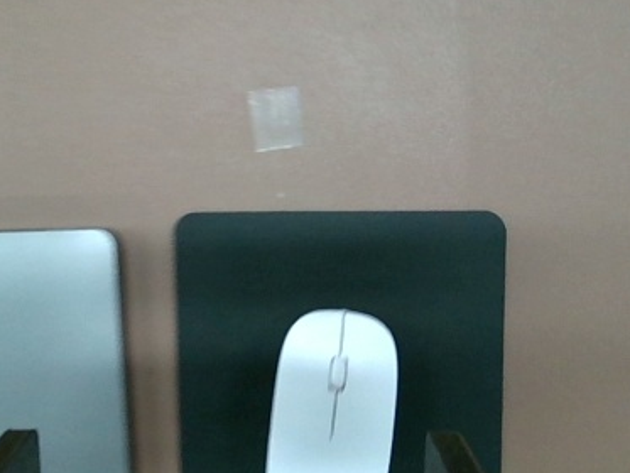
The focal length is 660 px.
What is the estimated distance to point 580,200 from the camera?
0.318 m

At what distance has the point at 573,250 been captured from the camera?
321 mm

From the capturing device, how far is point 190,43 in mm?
311

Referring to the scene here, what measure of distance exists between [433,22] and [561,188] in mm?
100

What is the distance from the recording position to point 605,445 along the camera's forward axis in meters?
0.332

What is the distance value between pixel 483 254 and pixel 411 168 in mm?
54

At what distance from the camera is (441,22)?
30.9cm

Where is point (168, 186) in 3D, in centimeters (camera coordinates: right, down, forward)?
(-7.3, -2.5, 32.0)

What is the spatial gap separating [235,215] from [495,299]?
0.132m

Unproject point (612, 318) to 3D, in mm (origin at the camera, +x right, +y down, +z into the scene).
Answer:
(142, 39, 325)

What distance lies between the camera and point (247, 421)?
332 mm

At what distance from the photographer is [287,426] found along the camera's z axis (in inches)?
12.79

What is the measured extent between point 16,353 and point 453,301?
21.8cm

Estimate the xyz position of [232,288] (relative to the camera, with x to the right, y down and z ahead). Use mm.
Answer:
(-41, 25, 325)

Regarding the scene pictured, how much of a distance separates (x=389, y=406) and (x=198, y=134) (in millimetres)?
162

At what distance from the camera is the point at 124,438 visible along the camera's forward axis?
32.6 centimetres

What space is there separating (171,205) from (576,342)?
20.8 cm

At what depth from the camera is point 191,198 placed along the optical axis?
0.321 metres
